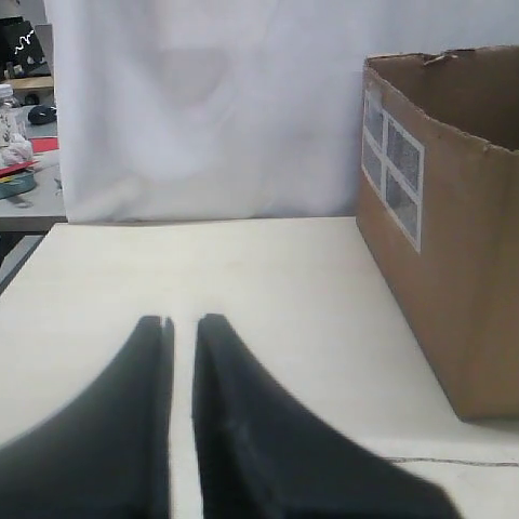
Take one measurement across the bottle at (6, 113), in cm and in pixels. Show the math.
True size ≈ 9.8 cm
Opposite edges: (0, 84), (11, 136)
Size in pixels = √((11 - 0)² + (136 - 84)²) = 53 px
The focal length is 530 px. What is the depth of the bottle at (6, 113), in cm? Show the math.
Depth = focal length × true size / size in pixels = 530 × 9.8 / 53 = 98.0 cm
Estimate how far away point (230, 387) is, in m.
0.083
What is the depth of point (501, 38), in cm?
58.6
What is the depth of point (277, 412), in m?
0.076
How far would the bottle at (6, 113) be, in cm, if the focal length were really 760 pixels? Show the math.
Depth = focal length × true size / size in pixels = 760 × 9.8 / 53 = 140.5 cm
